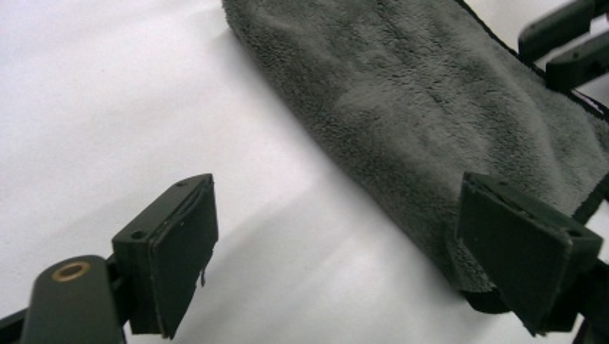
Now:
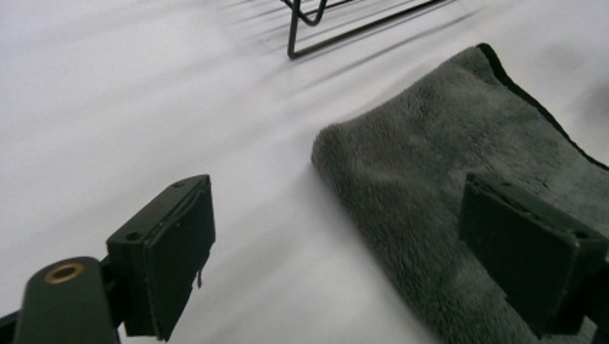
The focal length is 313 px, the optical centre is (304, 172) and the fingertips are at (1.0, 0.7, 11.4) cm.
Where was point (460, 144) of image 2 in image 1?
[365, 5]
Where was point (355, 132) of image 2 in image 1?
out of view
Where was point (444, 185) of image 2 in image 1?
[347, 37]
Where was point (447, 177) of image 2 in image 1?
[349, 28]
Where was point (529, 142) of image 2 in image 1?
[431, 12]
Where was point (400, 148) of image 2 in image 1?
[306, 5]
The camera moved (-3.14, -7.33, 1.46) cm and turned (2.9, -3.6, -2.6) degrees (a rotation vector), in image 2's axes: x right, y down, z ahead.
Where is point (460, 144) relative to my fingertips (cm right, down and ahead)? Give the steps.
Same point in image 1: (365, 5)
Lens distortion: small
Without the rotation = (365, 5) rotated by (-2.9, 3.6, 2.6) degrees = (391, 26)
Disparity in y = 26 − 144 = -118 px
Pixels from centre = 26 − 172 = -146 px
Depth = (focal length × move down − pixels from centre × move ahead) / disparity = (313 × (-7.33) − (-146) × 1.46) / (-118) = (-2294.29 − (-213.16)) / (-118) = -2081.13 / (-118) = 17.6 cm
Right of the camera = (x − centre x) × depth / focal length = (460 − 304) × 17.6 / 313 = 8.8 cm
Down from the camera = (y − centre y) × depth / focal length = (144 − 172) × 17.6 / 313 = -1.6 cm
Offset = (right, down, depth) − fingertips = (8.8, -1.6, 17.6) − (1.0, 0.7, 11.4) = (7.8, -2.3, 6.2) cm
Between the fingers? no
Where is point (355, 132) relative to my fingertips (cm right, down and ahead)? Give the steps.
Same point in image 1: out of view, so can't triangulate
Estimated depth ≈ 16.7 cm
Right of the camera = (x − centre x) × depth / focal length = (355 − 304) × 16.7 / 313 = 2.7 cm
Down from the camera = (y − centre y) × depth / focal length = (132 − 172) × 16.7 / 313 = -2.1 cm
Offset = (right, down, depth) − fingertips = (2.7, -2.1, 16.7) − (1.0, 0.7, 11.4) = (1.7, -2.8, 5.3) cm
Between the fingers? no
